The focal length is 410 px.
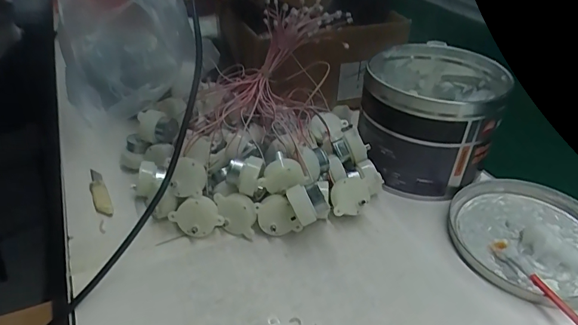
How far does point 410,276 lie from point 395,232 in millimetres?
45

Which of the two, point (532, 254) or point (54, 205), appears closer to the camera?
point (532, 254)

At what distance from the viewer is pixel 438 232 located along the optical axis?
340 mm

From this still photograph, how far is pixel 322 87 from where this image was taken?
1.491 feet

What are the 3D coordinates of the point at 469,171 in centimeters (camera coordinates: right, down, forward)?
(16.3, 0.8, 36.8)

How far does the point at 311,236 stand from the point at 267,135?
0.099 metres

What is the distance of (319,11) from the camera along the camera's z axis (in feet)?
1.335

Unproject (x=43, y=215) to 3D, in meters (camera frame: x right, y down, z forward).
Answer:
(-0.724, 0.156, 1.201)

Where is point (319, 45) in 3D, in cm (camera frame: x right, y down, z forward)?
(3.2, -12.3, 42.7)

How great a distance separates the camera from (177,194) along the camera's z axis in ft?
1.076

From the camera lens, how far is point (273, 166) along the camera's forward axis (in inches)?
12.75

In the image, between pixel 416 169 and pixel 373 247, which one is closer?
pixel 373 247

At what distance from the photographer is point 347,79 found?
1.573ft

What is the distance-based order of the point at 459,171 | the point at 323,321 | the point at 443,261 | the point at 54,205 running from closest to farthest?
the point at 323,321 < the point at 443,261 < the point at 459,171 < the point at 54,205

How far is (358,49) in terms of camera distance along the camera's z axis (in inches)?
18.50

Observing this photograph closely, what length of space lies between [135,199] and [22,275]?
4.206ft

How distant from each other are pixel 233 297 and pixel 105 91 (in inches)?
11.19

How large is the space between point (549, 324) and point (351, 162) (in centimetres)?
19.1

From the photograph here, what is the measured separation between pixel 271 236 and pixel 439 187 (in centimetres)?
16.0

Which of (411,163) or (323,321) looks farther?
(411,163)

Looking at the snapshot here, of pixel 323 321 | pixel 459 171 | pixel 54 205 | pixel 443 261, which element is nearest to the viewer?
pixel 323 321

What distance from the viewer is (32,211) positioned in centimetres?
119.1

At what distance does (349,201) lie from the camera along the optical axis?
0.337 meters
